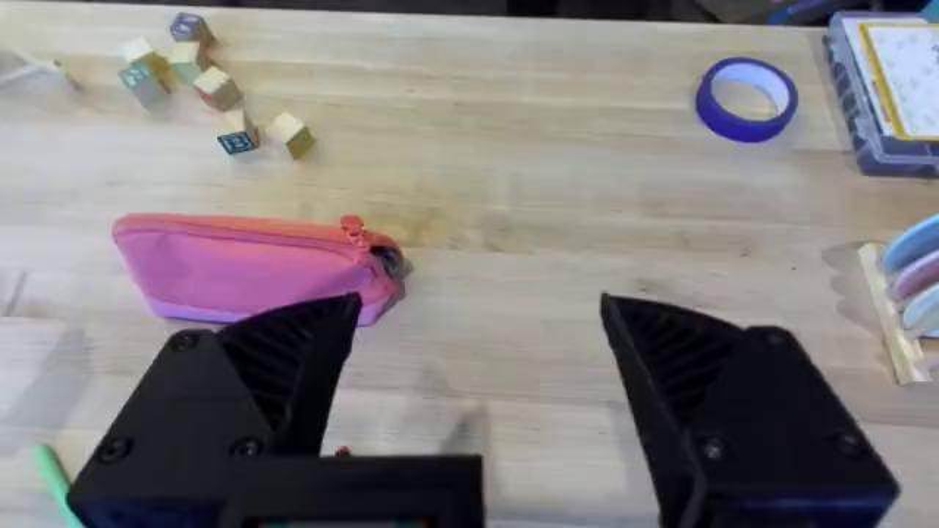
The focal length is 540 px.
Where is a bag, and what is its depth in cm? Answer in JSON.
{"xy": [220, 266], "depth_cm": 42.3}
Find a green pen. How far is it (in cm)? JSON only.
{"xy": [50, 468], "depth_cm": 42.3}
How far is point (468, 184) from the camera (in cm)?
54.0
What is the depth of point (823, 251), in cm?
50.0
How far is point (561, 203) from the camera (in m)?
0.529
